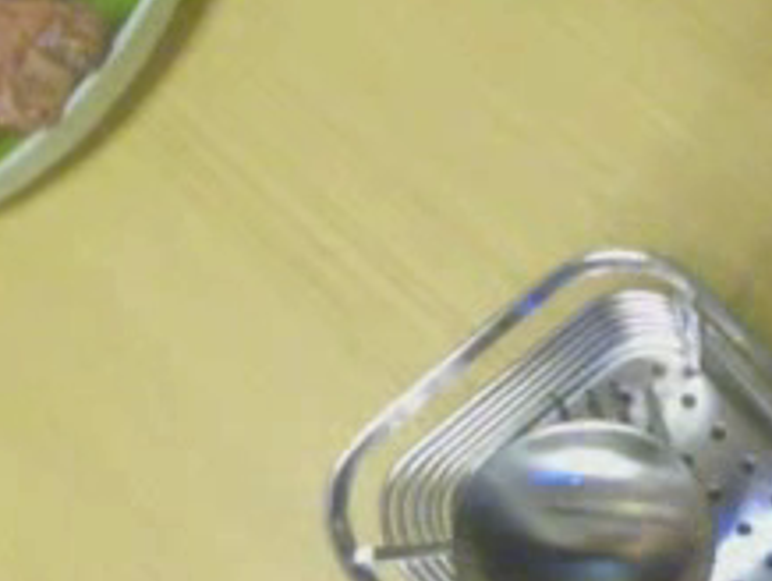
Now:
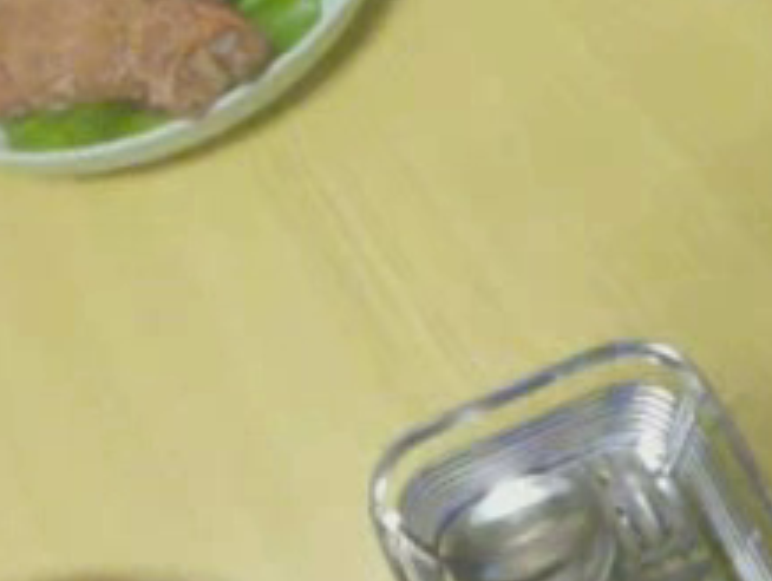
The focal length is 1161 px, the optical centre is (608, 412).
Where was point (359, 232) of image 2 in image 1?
[278, 185]
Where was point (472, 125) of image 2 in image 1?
[363, 32]
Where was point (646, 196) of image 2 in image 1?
[583, 56]
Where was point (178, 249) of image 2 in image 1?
[94, 262]
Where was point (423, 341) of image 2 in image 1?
[379, 289]
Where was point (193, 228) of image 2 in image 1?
[101, 235]
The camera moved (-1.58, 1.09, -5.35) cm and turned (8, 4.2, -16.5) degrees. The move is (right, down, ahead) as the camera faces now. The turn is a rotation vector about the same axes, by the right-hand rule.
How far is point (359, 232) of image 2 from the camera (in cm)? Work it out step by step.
Same point in image 1: (278, 185)
Lens distortion: too large to triangulate
Estimated depth ≈ 36.3 cm
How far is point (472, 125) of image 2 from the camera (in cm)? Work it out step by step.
Same point in image 1: (363, 32)
Lens distortion: too large to triangulate
Estimated depth ≈ 37.7 cm
